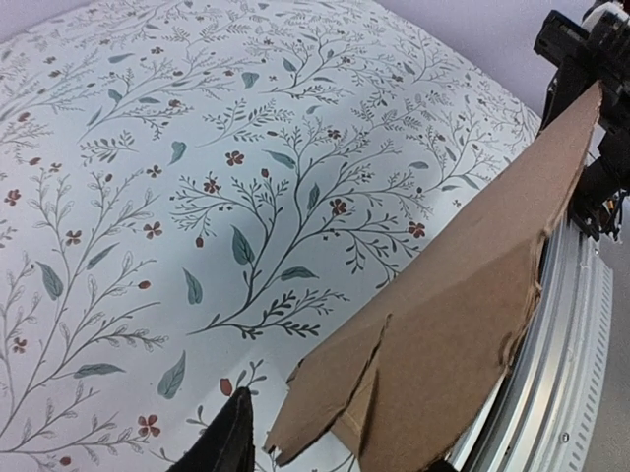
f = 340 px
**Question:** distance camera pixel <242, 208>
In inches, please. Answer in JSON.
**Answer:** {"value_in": 9.9}

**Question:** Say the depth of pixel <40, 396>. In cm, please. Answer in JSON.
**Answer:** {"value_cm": 14.3}

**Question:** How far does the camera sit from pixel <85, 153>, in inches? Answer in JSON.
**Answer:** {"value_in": 9.3}

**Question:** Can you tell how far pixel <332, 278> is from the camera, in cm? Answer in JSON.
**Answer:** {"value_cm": 24.1}

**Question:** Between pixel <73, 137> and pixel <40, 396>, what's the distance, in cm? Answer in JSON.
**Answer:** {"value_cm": 21.7}

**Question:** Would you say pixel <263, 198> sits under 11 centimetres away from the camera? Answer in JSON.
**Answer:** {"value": false}

